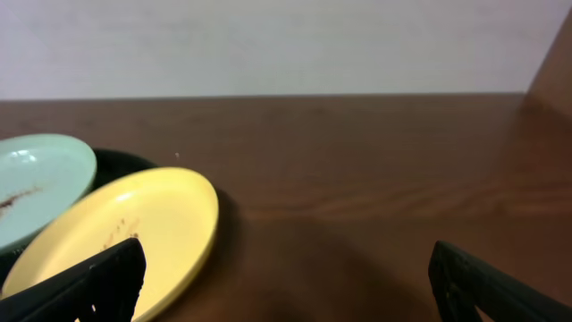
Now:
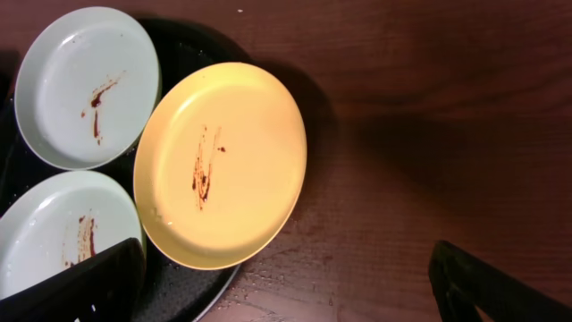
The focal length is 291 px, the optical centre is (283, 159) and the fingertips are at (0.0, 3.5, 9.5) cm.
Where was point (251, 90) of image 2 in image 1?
[177, 191]
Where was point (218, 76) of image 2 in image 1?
[150, 180]
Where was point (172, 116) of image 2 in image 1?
[92, 211]
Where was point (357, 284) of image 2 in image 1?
out of view
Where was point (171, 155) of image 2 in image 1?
[75, 245]
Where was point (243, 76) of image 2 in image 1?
[173, 179]
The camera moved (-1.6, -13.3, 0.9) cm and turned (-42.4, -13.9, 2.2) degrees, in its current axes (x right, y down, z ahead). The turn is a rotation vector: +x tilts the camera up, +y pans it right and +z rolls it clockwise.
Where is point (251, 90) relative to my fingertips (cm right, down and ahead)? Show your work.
In image 1: (177, 191)
Lens distortion: small
Without the rotation = (177, 191) rotated by (42.4, 13.9, -2.2) degrees = (238, -45)
Shift in y = -45 − 90 = -135 px
Pixels from centre = -45 − 159 = -204 px
Depth = (focal length × move down − pixels from centre × move ahead) / shift = (291 × (-13.3) − (-204) × 0.9) / (-135) = (-3870.3 − (-183.6)) / (-135) = -3686.7 / (-135) = 27.3 cm
Right of the camera = (x − centre x) × depth / focal length = (251 − 283) × 27.3 / 291 = -3.0 cm
Down from the camera = (y − centre y) × depth / focal length = (90 − 159) × 27.3 / 291 = -6.5 cm
From the fingertips = (right, down, depth) − fingertips = (-3.0, -6.5, 27.3) − (0.0, 3.5, 9.5) = (-3.0, -10.0, 17.8) cm
Is that point where the fingertips would close? no
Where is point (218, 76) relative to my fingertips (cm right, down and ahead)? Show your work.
In image 1: (150, 180)
Lens distortion: small
Without the rotation = (150, 180) rotated by (42.4, 13.9, -2.2) degrees = (206, -57)
Shift in y = -57 − 76 = -133 px
Pixels from centre = -57 − 159 = -216 px
Depth = (focal length × move down − pixels from centre × move ahead) / shift = (291 × (-13.3) − (-216) × 0.9) / (-133) = (-3870.3 − (-194.4)) / (-133) = -3675.9 / (-133) = 27.6 cm
Right of the camera = (x − centre x) × depth / focal length = (218 − 283) × 27.6 / 291 = -6.2 cm
Down from the camera = (y − centre y) × depth / focal length = (76 − 159) × 27.6 / 291 = -7.9 cm
From the fingertips = (right, down, depth) − fingertips = (-6.2, -7.9, 27.6) − (0.0, 3.5, 9.5) = (-6.2, -11.4, 18.1) cm
Is that point where the fingertips would close? no
